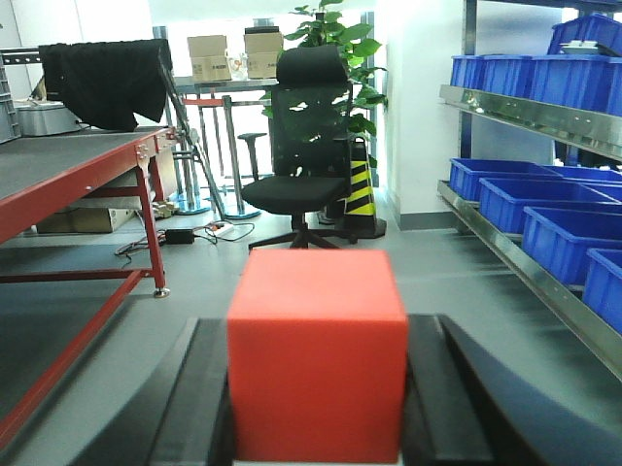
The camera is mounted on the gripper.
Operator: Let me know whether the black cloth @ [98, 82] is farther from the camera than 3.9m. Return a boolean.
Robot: false
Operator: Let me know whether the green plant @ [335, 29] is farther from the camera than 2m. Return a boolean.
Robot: true
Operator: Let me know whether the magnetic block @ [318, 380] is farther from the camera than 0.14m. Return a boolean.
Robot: false
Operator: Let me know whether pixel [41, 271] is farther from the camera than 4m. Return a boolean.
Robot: false
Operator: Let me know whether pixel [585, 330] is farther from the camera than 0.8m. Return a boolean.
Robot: true
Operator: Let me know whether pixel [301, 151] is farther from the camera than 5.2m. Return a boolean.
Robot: false
